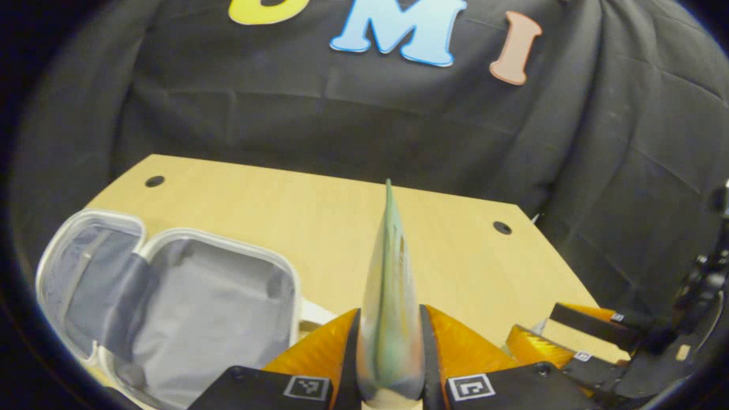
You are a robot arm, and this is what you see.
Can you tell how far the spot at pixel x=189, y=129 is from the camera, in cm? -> About 78.6 centimetres.
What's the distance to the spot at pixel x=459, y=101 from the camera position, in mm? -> About 776 millimetres.
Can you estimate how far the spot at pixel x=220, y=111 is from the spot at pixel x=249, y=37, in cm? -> About 32.2 centimetres.
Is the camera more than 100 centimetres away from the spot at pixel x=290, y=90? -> No.
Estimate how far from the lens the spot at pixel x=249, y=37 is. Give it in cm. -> About 63.2 centimetres.
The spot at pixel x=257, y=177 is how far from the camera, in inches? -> About 23.6 inches.
